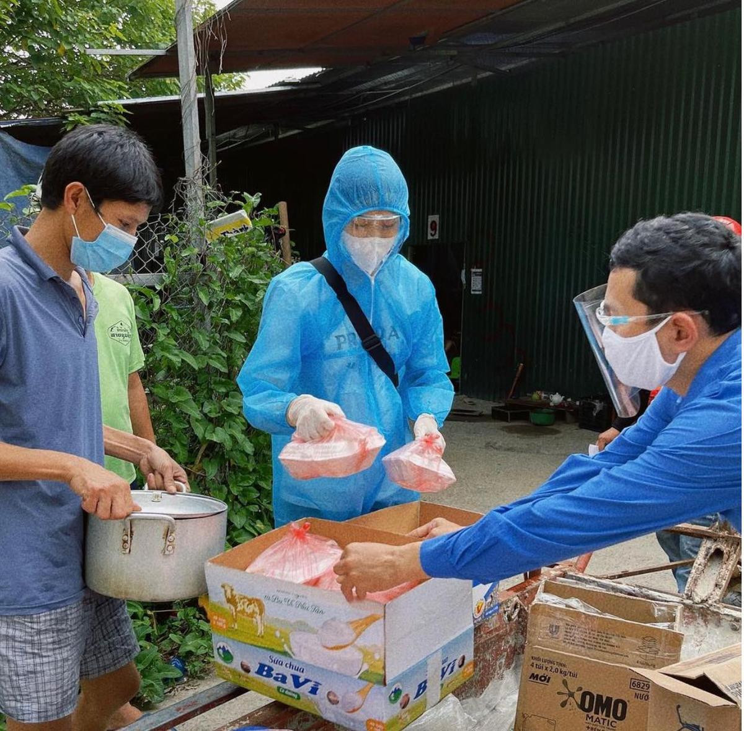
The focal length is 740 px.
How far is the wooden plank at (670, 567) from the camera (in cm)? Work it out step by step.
Opposite edges: (601, 577), (691, 569)
Physical size ≈ 33.8 cm
Apparent size = √((691 - 601)² + (577 - 569)²) = 90 px
Depth = focal length · physical size / apparent size = 740 · 33.8 / 90 = 277.9 cm
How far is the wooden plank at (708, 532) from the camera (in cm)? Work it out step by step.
Opposite edges: (666, 529), (741, 540)
Physical size ≈ 27.5 cm
Apparent size = √((741 - 666)² + (540 - 529)²) = 76 px
Depth = focal length · physical size / apparent size = 740 · 27.5 / 76 = 267.8 cm
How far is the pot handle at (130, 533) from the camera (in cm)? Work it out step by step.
Opposite edges: (122, 535), (176, 535)
Physical size ≈ 11.9 cm
Apparent size = 176 - 122 = 54 px
Depth = focal length · physical size / apparent size = 740 · 11.9 / 54 = 163.1 cm
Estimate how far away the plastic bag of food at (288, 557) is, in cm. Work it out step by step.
Opposite edges: (253, 561), (338, 561)
Physical size ≈ 20.8 cm
Apparent size = 338 - 253 = 85 px
Depth = focal length · physical size / apparent size = 740 · 20.8 / 85 = 181.1 cm
